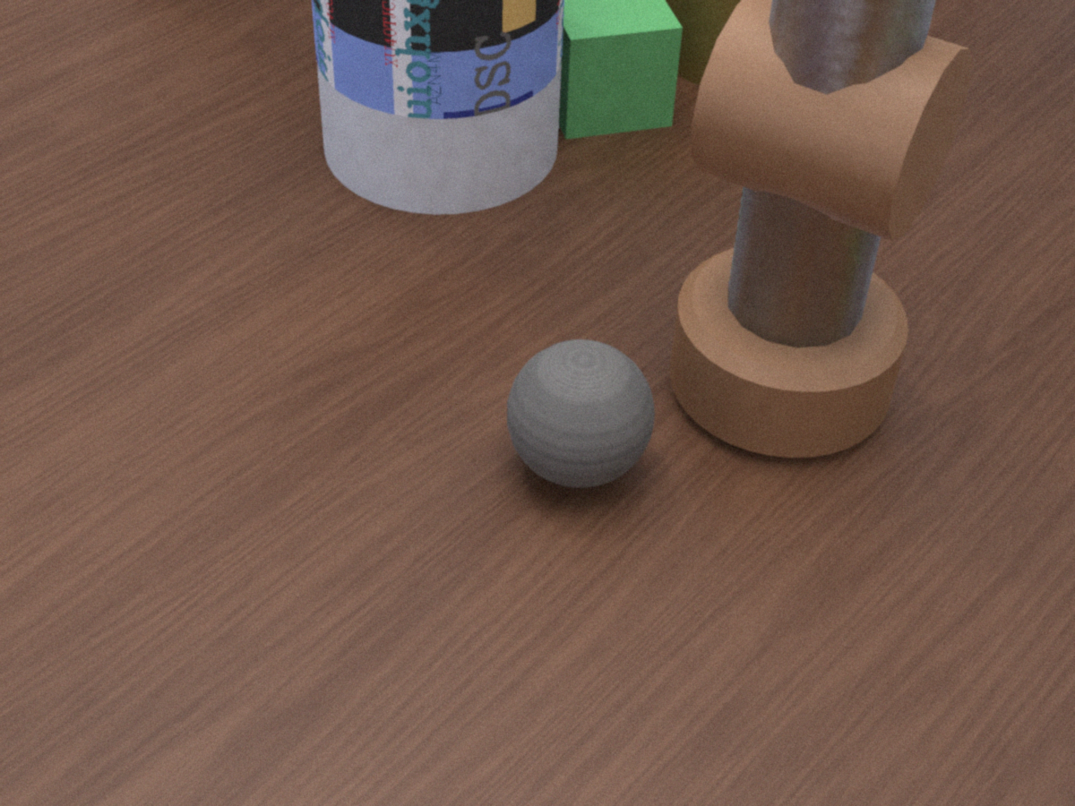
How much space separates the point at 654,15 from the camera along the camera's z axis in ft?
1.84

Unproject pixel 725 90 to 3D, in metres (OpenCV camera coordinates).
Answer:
(0.049, -0.081, 0.391)

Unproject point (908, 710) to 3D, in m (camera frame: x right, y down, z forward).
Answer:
(0.096, 0.080, 0.390)

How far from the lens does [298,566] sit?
1.374ft

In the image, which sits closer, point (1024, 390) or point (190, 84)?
point (1024, 390)

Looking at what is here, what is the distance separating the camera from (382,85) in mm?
505

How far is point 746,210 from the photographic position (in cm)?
42.3

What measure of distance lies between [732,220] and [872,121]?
0.16 m

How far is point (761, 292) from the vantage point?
431 millimetres

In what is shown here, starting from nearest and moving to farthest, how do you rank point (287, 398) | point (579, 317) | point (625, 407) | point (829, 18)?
point (829, 18) < point (625, 407) < point (287, 398) < point (579, 317)

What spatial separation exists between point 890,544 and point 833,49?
143mm

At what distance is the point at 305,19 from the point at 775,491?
315 millimetres

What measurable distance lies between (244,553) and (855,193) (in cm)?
19.3

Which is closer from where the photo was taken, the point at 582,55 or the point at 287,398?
the point at 287,398

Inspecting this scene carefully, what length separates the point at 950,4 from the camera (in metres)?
0.66

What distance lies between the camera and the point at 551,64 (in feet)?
1.72

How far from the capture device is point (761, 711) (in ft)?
1.27
